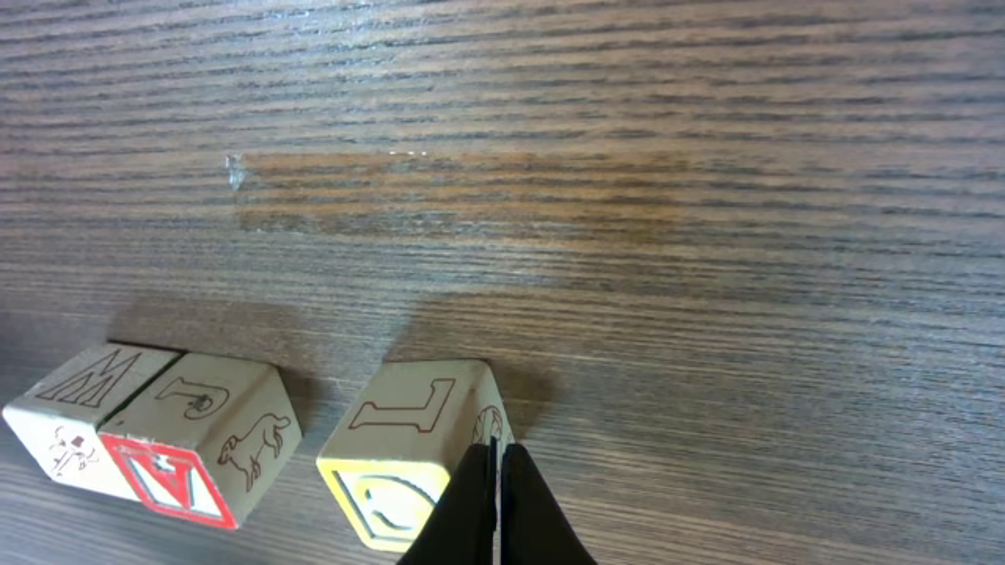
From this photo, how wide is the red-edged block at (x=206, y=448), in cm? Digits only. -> 4.5
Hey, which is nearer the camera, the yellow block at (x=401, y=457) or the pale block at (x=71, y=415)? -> yellow block
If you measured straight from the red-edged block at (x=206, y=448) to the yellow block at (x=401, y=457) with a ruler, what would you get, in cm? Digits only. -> 5.2
